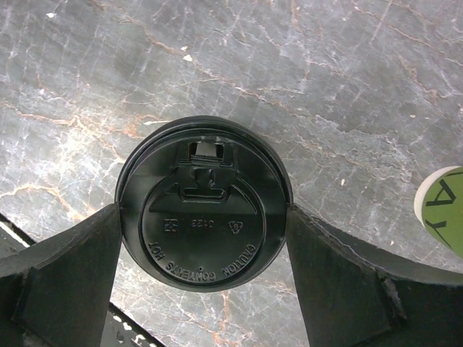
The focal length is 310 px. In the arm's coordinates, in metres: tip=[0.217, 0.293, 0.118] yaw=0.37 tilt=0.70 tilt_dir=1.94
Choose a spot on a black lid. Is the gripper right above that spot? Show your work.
Black lid: at (202, 195)
Going straight down, the gripper lands at: (203, 209)
Error right in the picture ≈ 0.000 m
Error up in the picture ≈ 0.008 m
Picture right, in the arm's axes = (cos(yaw), sin(yaw)) = (cos(0.37), sin(0.37)) = (0.932, 0.362)
Picture up, in the arm's axes = (-sin(yaw), cos(yaw)) = (-0.362, 0.932)
Move = error right × picture right + error up × picture up = 0.000 × (0.932, 0.362) + 0.008 × (-0.362, 0.932) = (-0.003, 0.007) m
Goal = tip + move = (0.217, 0.293) + (-0.003, 0.007) = (0.214, 0.300) m
Distance to move = √((-0.003)² + 0.007²) = 0.008 m
Lined up (within 0.02 m)? 0.008 < 0.02, so yes
